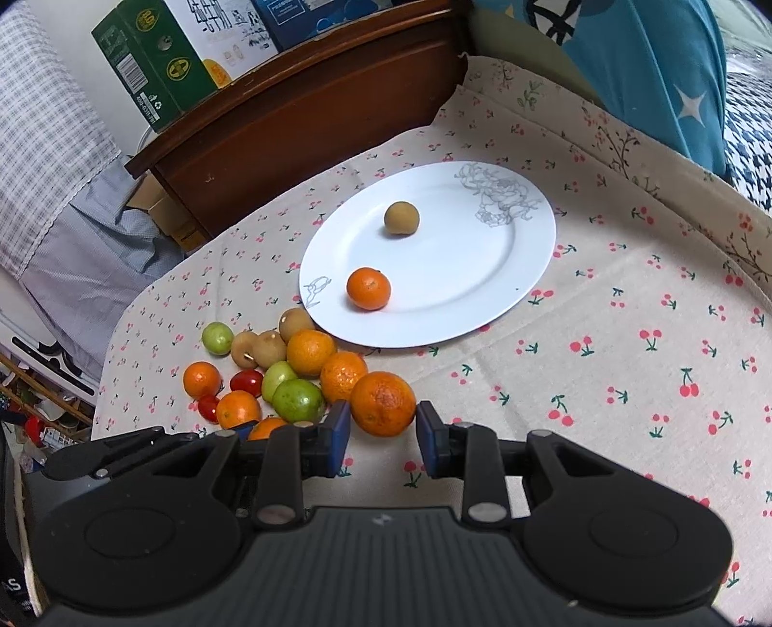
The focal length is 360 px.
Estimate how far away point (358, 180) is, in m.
0.384
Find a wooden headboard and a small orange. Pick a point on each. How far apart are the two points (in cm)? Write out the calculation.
Wooden headboard: at (338, 94), depth ~ 37.7 cm
Small orange: at (381, 399), depth ~ 14.3 cm
Gap in the image plane ~ 31.8 cm
Depth gap = 37.7 - 14.3 = 23.4 cm
Total distance = sqrt(gap in the image plane**2 + depth gap**2) = sqrt(31.8**2 + 23.4**2) = 39.5 cm
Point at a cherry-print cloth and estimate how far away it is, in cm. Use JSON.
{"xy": [636, 351], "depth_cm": 16.4}
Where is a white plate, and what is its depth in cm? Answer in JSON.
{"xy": [481, 247], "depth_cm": 25.4}
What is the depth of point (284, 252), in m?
0.354
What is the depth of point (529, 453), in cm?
8.4
